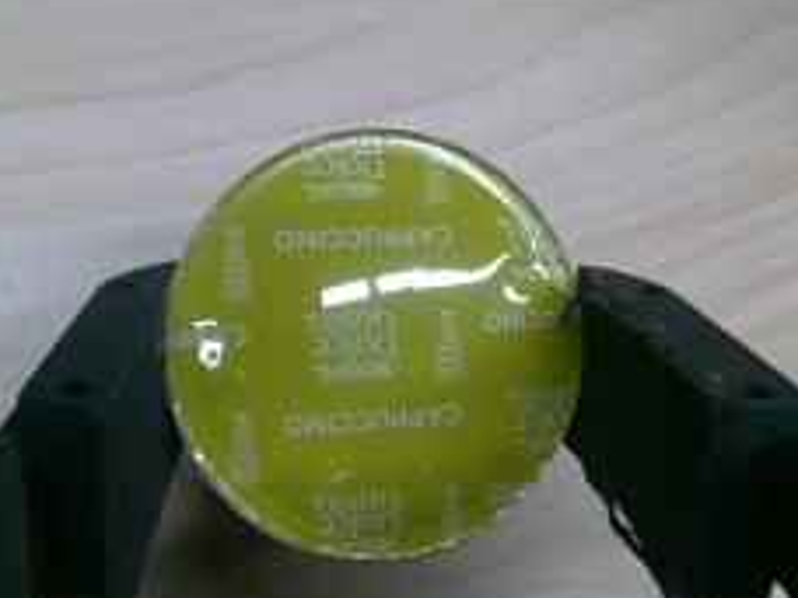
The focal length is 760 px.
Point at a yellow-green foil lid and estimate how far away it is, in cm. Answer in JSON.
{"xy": [372, 337], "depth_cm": 8.2}
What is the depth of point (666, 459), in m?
0.08
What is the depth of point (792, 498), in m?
0.07
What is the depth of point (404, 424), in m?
0.08
